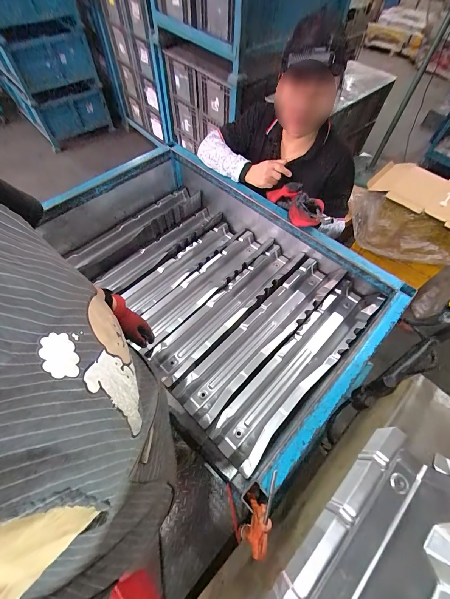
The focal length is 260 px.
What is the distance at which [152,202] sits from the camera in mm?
1126

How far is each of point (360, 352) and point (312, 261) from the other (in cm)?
37.3

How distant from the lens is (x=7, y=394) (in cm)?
17.8

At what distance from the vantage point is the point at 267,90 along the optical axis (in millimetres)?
2022

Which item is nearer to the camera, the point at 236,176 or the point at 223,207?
the point at 236,176

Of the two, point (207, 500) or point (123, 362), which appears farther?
point (207, 500)

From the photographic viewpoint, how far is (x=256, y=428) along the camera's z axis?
0.629 metres

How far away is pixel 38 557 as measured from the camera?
17.9cm

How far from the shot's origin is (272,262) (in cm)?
95.7

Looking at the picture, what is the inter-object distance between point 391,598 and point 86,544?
409 mm

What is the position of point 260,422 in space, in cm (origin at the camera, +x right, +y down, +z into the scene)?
(8.6, 29.6, 63.4)

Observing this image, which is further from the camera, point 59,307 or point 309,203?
point 309,203

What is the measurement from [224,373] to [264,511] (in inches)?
13.05

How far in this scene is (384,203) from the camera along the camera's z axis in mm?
1553

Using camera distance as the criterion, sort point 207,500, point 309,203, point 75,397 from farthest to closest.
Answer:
point 207,500 → point 309,203 → point 75,397

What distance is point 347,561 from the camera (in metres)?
0.347

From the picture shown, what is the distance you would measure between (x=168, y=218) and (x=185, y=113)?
6.209 feet

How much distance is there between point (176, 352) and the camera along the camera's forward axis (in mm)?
784

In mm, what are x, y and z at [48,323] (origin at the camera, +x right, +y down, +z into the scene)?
(-155, 21, 230)

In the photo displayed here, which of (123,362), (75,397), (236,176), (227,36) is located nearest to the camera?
(75,397)

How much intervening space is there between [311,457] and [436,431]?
1.340 feet

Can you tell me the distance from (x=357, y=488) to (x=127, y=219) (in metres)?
1.097

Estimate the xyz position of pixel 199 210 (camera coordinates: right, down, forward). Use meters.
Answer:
(-0.118, -0.406, 1.203)
